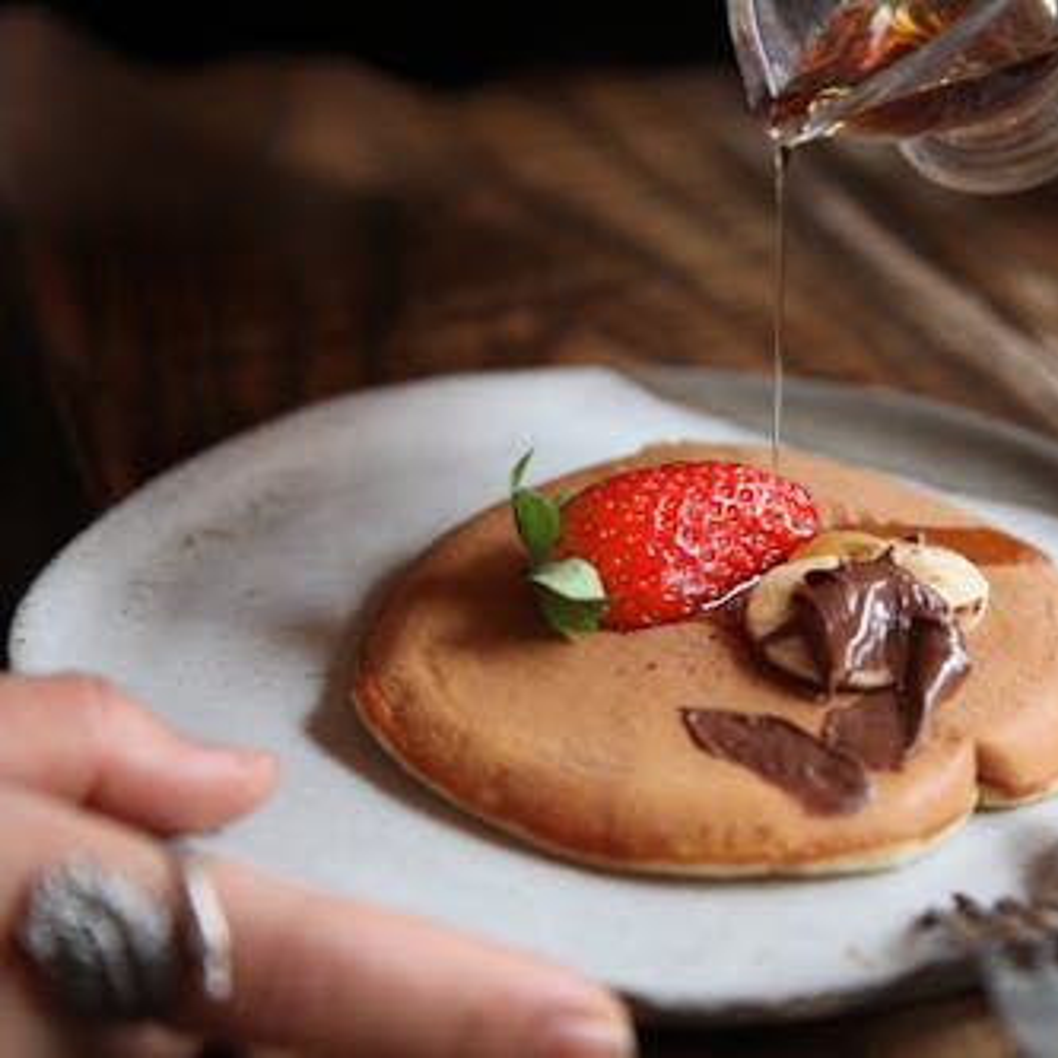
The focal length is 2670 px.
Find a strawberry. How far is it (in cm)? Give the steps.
Pixel: (656, 541)
Endpoints: (532, 567), (814, 509)
Apparent size = √((814 − 532)² + (567 − 509)²) = 288 px
Physical size ≈ 4.6 cm
Distance = focal length × physical size ÷ apparent size = 2670 × 4.6 ÷ 288 = 42.6 cm
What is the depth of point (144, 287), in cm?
58.2
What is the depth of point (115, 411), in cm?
52.1
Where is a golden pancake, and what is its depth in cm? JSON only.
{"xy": [633, 700], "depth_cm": 39.9}
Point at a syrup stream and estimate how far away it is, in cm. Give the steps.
Pixel: (779, 293)
Endpoints: (776, 471), (783, 144)
Apparent size = √((783 − 776)² + (471 − 144)²) = 327 px
Physical size ≈ 5.6 cm
Distance = focal length × physical size ÷ apparent size = 2670 × 5.6 ÷ 327 = 45.7 cm
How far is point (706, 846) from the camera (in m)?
0.377
